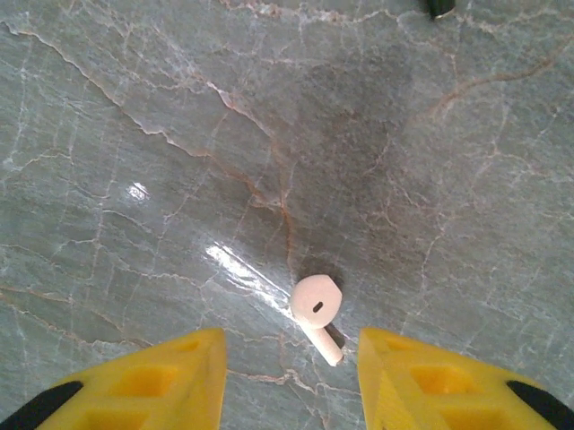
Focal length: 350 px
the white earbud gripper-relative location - right: 0.7 centimetres, then up: 0.3 centimetres, then forward: 1.5 centimetres
